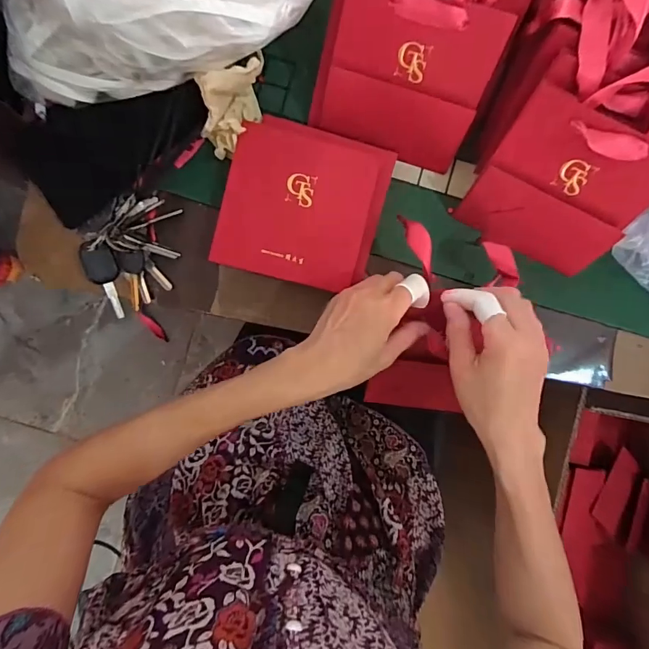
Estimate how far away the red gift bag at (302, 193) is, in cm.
41.4
